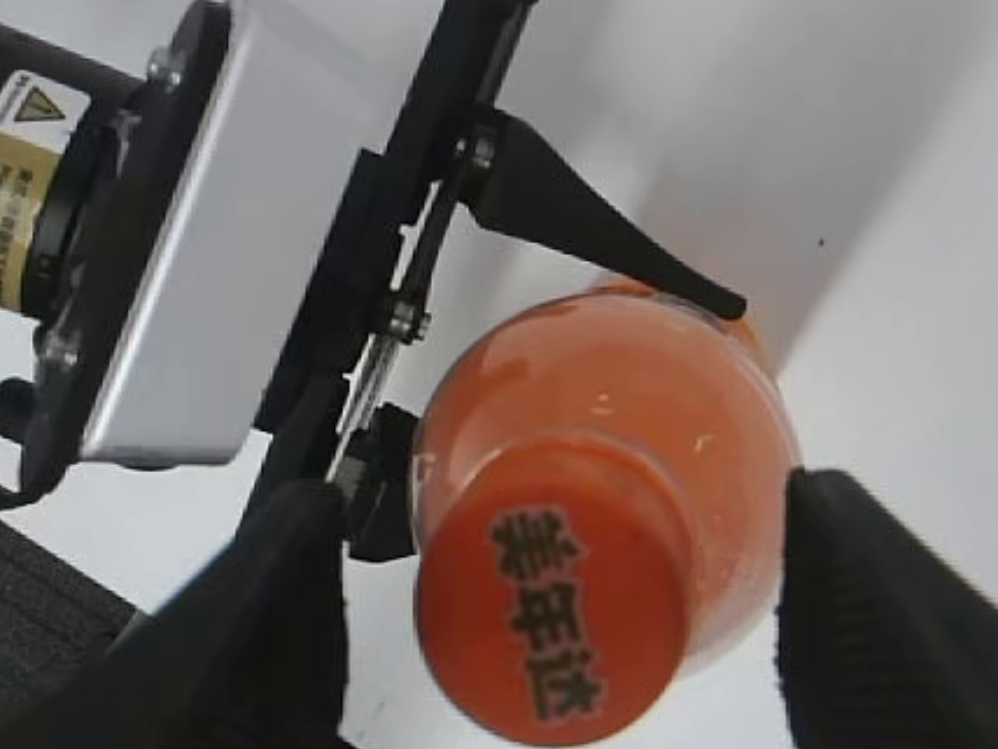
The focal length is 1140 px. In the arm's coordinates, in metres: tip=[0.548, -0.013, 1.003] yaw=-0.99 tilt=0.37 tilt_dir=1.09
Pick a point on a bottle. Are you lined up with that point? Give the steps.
Bottle: pixel (600, 470)
Spot straight below the gripper: (565, 563)
Offset right in the image ≈ 0.002 m
Offset up in the image ≈ 0.009 m
Image right, in the arm's axes = (cos(yaw), sin(yaw)) = (cos(-0.99), sin(-0.99)) = (0.549, -0.836)
Image up, in the arm's axes = (-sin(yaw), cos(yaw)) = (0.836, 0.549)
Move = offset right × image right + offset up × image up = 0.002 × (0.549, -0.836) + 0.009 × (0.836, 0.549) = (0.009, 0.003) m
New position = tip + move = (0.548, -0.013) + (0.009, 0.003) = (0.557, -0.010) m
Distance to move = √(0.009² + 0.003²) = 0.009 m
Lined up (within 0.02 m)? 0.009 < 0.02, so yes
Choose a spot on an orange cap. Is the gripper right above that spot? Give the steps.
Orange cap: pixel (553, 589)
Spot straight below the gripper: (565, 563)
Offset right in the image ≈ -0.002 m
Offset up in the image ≈ -0.003 m
Image right, in the arm's axes = (cos(yaw), sin(yaw)) = (cos(-0.99), sin(-0.99)) = (0.549, -0.836)
Image up, in the arm's axes = (-sin(yaw), cos(yaw)) = (0.836, 0.549)
Move = offset right × image right + offset up × image up = -0.002 × (0.549, -0.836) + (-0.003) × (0.836, 0.549) = (-0.004, 0.000) m
New position = tip + move = (0.548, -0.013) + (-0.004, 0.000) = (0.544, -0.013) m
Distance to move = √((-0.004)² + 0.000²) = 0.004 m
Lined up (within 0.02 m)? 0.004 < 0.02, so yes
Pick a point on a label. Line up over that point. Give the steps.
Label: pixel (36, 115)
Spot straight below the gripper: (565, 563)
Offset right in the image ≈ -0.122 m
Offset up in the image ≈ 0.055 m
Image right, in the arm's axes = (cos(yaw), sin(yaw)) = (cos(-0.99), sin(-0.99)) = (0.549, -0.836)
Image up, in the arm's axes = (-sin(yaw), cos(yaw)) = (0.836, 0.549)
Move = offset right × image right + offset up × image up = -0.122 × (0.549, -0.836) + 0.055 × (0.836, 0.549) = (-0.021, 0.132) m
New position = tip + move = (0.548, -0.013) + (-0.021, 0.132) = (0.527, 0.119) m
Distance to move = √((-0.021)² + 0.132²) = 0.134 m
Lined up already (within 0.02 m)? 0.134 ≥ 0.02, so no
